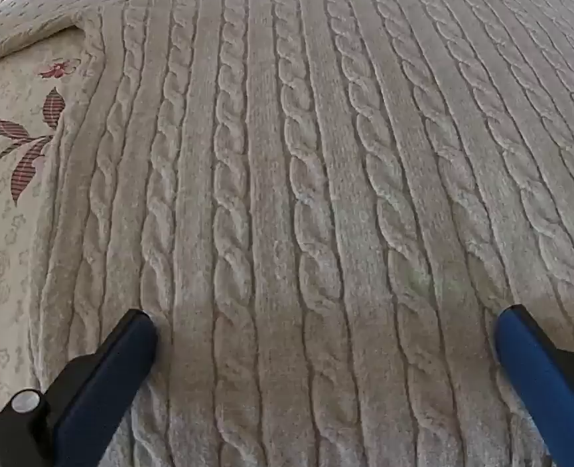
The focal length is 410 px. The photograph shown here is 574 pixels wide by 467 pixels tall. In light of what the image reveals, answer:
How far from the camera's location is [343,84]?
155 millimetres

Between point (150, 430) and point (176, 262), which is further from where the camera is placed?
point (176, 262)

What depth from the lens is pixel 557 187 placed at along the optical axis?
0.121m

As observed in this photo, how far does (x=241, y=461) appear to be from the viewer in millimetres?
92

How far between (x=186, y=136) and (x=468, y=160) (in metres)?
0.103

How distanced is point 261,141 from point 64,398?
105 mm

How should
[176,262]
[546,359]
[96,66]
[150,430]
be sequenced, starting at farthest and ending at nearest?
[96,66] > [176,262] > [150,430] > [546,359]

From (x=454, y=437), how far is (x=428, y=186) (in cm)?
7.8

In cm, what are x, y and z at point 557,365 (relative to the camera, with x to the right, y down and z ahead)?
(5.8, 3.0, 7.2)

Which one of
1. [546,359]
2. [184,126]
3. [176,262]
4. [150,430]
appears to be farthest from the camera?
[184,126]

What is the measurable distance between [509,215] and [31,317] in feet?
0.531

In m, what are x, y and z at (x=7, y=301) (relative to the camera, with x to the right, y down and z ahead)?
(-0.106, 0.027, 0.126)

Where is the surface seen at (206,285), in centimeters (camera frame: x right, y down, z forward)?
(-2.4, 1.5, 11.7)

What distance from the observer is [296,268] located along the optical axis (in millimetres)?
118

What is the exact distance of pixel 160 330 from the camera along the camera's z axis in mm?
112

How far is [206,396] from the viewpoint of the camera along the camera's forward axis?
0.101 m

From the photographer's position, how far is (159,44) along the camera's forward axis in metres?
0.181

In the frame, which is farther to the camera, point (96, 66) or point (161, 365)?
point (96, 66)

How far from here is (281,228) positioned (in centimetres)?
12.5

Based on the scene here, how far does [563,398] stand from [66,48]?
0.282 meters

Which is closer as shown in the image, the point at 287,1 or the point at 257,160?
the point at 257,160

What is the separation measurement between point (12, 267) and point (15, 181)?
0.150ft

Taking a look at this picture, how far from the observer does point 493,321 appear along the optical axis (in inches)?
4.05
